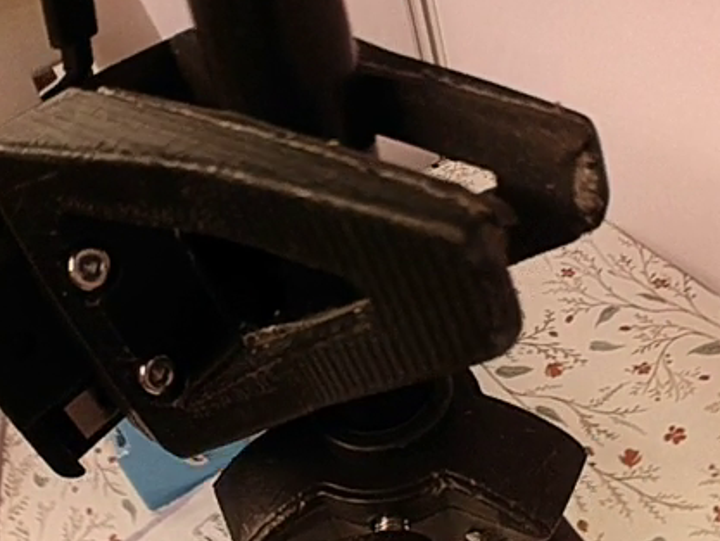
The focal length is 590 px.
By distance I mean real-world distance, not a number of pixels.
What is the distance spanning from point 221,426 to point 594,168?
0.066 metres

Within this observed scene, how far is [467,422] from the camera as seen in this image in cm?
9.8

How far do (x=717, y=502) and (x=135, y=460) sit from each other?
1.409ft

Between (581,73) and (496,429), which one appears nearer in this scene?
(496,429)

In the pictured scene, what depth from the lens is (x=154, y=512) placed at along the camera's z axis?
44.7 centimetres

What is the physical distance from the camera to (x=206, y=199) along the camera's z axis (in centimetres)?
6.3

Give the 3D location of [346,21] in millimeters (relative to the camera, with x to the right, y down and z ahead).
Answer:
(-2, -30, 66)

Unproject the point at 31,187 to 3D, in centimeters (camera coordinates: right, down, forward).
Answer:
(-4.7, -1.2, 7.4)

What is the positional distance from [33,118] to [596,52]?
21.11 inches

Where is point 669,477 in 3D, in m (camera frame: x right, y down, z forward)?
(0.213, 0.145, 0.352)

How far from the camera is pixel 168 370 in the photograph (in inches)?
3.62

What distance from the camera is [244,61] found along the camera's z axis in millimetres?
63

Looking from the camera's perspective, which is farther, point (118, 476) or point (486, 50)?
point (486, 50)

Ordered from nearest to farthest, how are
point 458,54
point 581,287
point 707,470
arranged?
point 707,470, point 581,287, point 458,54

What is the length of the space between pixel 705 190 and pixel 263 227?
0.496 metres

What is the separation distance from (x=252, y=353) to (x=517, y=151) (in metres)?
0.047

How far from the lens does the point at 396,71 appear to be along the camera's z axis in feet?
0.237

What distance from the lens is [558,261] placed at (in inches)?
22.37

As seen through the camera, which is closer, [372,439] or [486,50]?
[372,439]

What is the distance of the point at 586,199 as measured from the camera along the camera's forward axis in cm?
6.6

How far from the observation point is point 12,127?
7.7 cm

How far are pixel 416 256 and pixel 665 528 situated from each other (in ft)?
1.226

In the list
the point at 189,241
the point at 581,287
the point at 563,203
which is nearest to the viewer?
the point at 563,203
